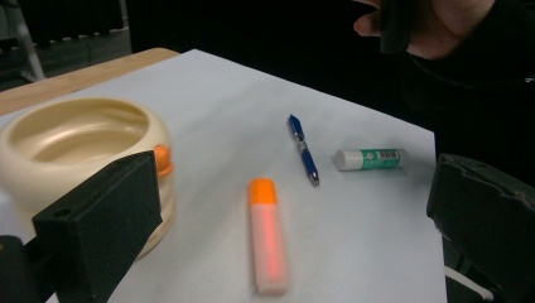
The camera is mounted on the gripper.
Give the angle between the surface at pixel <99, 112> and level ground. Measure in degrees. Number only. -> 88
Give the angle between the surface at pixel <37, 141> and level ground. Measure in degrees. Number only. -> 83
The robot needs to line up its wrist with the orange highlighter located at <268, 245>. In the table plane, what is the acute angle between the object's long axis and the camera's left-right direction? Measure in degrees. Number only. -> 84
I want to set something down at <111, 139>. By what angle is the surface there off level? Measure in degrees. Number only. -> 70
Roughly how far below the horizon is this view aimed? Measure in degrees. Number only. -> 37
